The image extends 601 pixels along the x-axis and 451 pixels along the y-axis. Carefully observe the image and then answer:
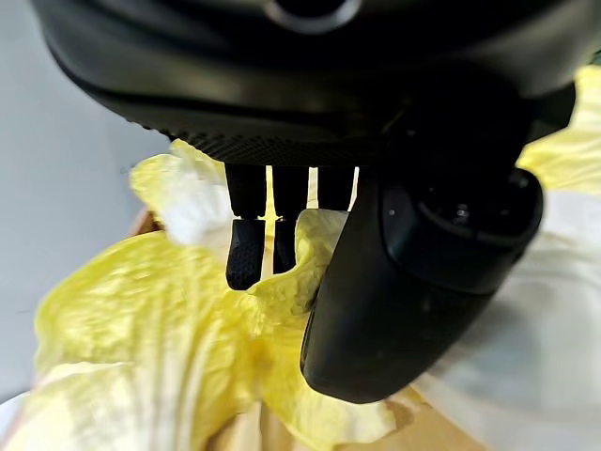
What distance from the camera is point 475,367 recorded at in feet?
0.326

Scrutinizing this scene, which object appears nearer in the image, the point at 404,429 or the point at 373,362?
the point at 373,362

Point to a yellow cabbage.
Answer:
[169,329]

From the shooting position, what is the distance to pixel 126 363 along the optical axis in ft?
0.427

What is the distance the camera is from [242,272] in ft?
0.426

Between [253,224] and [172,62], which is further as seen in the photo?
[253,224]

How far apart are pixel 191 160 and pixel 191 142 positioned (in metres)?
0.241

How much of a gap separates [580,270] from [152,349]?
181 mm

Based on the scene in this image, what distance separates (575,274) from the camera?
0.108 m

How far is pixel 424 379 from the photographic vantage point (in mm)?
109

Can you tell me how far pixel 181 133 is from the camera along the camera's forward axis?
67 millimetres

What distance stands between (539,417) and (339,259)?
82mm

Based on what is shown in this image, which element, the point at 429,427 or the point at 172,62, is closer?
the point at 172,62

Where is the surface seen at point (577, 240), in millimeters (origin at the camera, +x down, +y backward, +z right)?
(1, -146, 133)

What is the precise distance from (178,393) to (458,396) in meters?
0.111

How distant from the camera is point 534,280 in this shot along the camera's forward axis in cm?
10.9

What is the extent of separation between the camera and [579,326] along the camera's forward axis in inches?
3.83

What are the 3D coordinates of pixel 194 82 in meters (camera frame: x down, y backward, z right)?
(-0.027, -0.049, -0.021)
